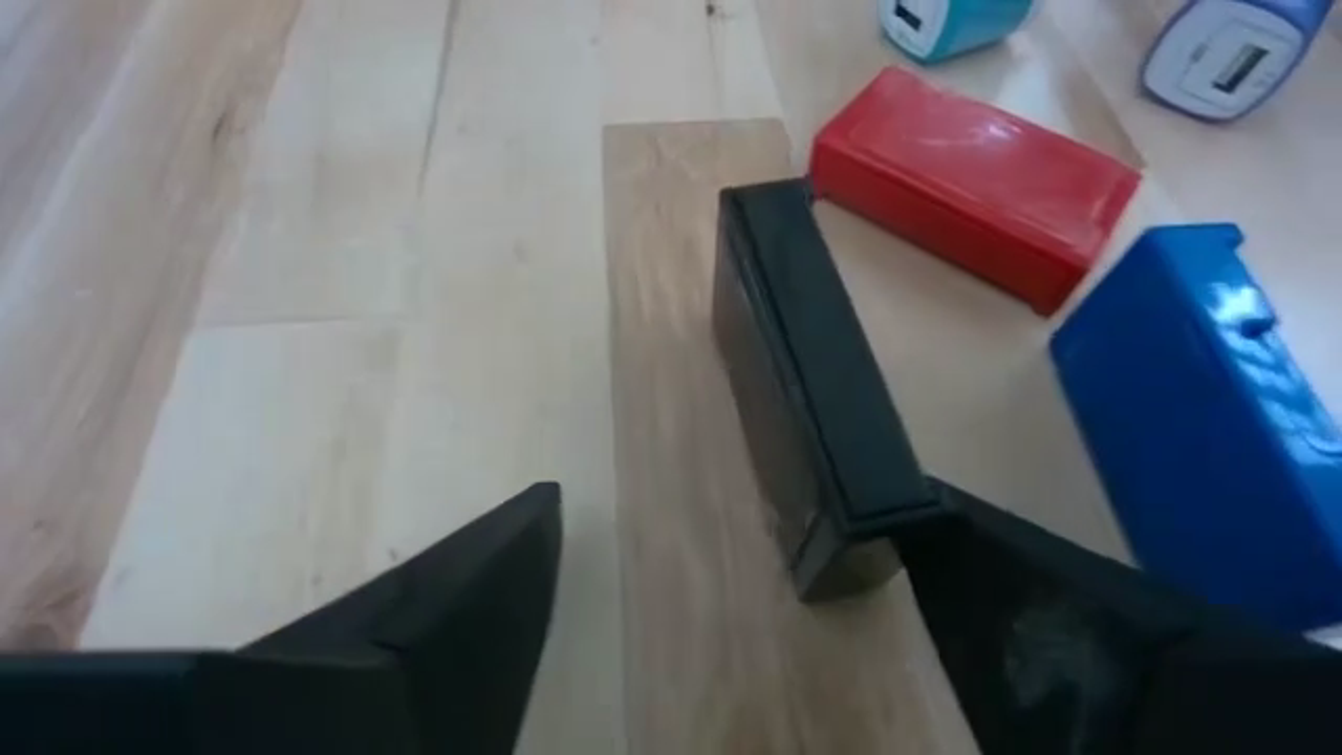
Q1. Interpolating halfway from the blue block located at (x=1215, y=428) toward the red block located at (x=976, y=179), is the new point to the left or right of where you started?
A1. Left.

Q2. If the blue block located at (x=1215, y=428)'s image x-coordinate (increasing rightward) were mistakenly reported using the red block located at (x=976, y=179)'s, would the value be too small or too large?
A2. Too small.

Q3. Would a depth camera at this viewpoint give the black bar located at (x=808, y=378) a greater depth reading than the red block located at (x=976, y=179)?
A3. No.

